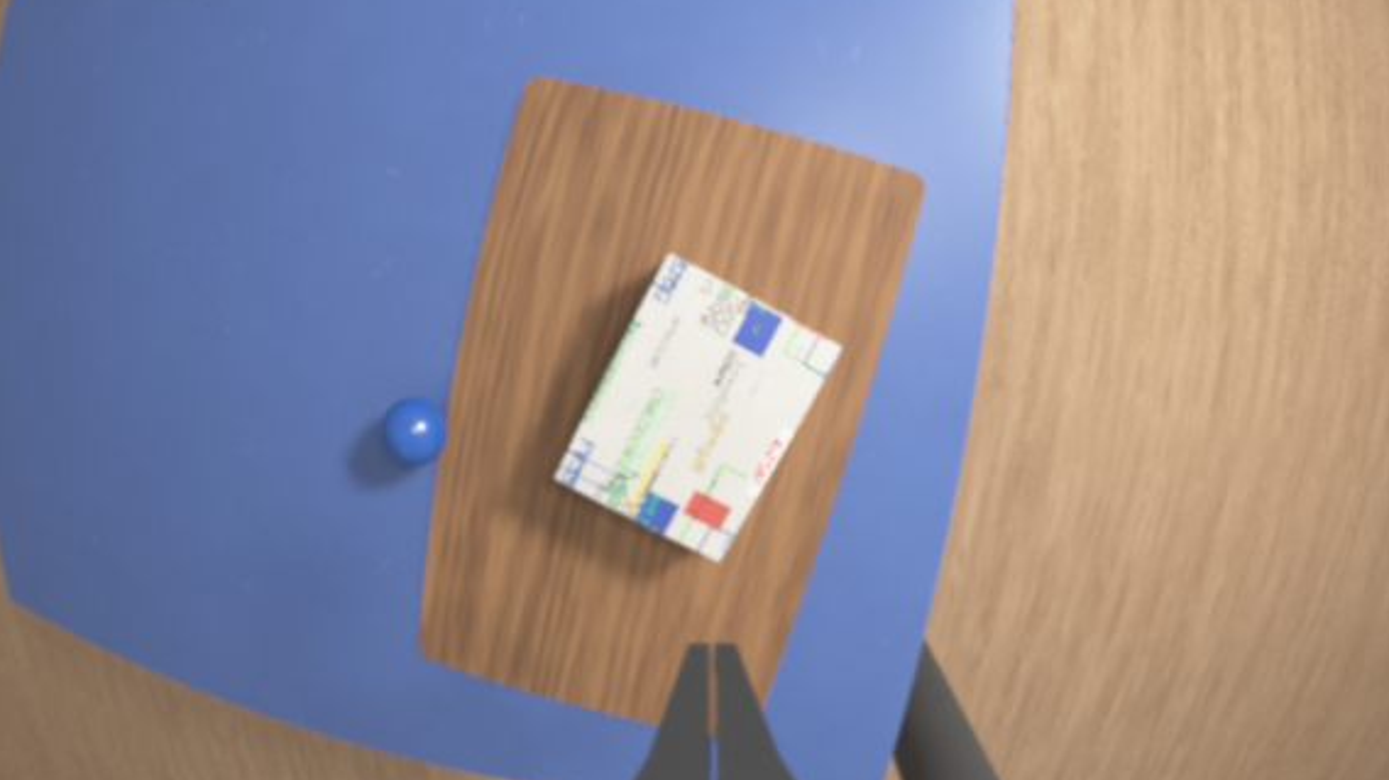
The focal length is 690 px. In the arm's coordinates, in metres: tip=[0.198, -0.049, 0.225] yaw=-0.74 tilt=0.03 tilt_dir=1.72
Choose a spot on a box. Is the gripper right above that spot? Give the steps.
Box: at (695, 409)
Spot straight below the gripper: (719, 424)
Offset right in the image ~ -0.013 m
Offset up in the image ~ 0.008 m
Image right, in the arm's axes = (cos(yaw), sin(yaw)) = (cos(-0.74), sin(-0.74)) = (0.738, -0.674)
Image up, in the arm's axes = (-sin(yaw), cos(yaw)) = (0.674, 0.738)
Move = offset right * image right + offset up * image up = -0.013 * (0.738, -0.674) + 0.008 * (0.674, 0.738) = (-0.004, 0.015) m
New position = tip + move = (0.198, -0.049) + (-0.004, 0.015) = (0.194, -0.034) m
Distance to move = sqrt((-0.004)**2 + 0.015**2) = 0.016 m
Lined up (within 0.02 m)? 0.016 < 0.02, so yes
